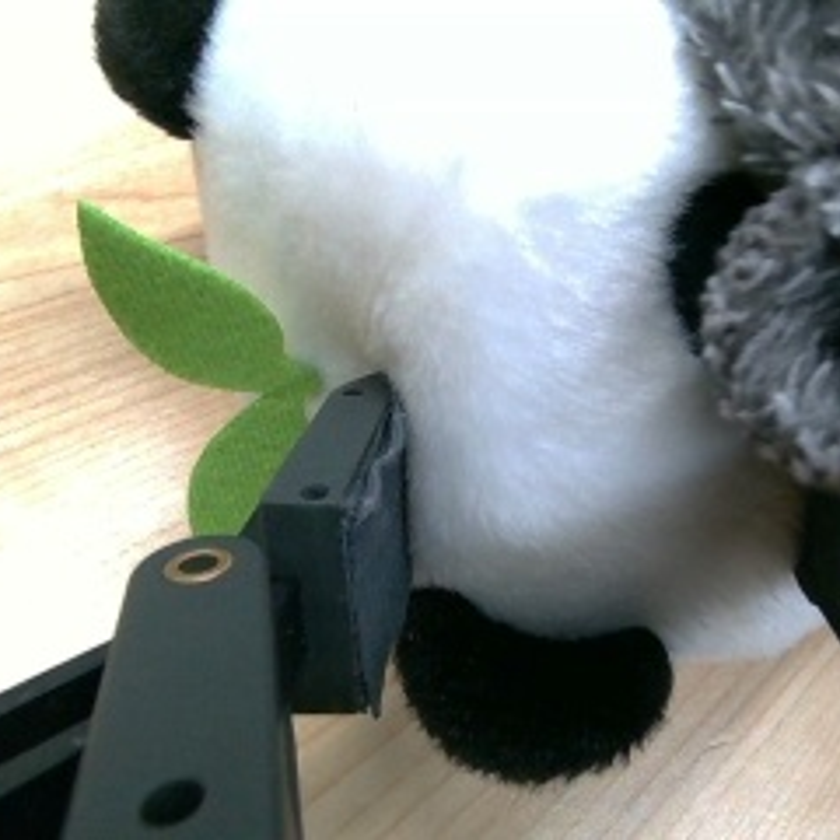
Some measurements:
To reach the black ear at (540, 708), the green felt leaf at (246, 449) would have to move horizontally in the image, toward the right.
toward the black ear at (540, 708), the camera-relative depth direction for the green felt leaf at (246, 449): closer
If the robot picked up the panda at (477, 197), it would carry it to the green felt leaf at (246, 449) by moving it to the left in the frame.
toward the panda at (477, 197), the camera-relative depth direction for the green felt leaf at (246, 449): closer
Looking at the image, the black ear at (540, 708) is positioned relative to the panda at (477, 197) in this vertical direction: down.
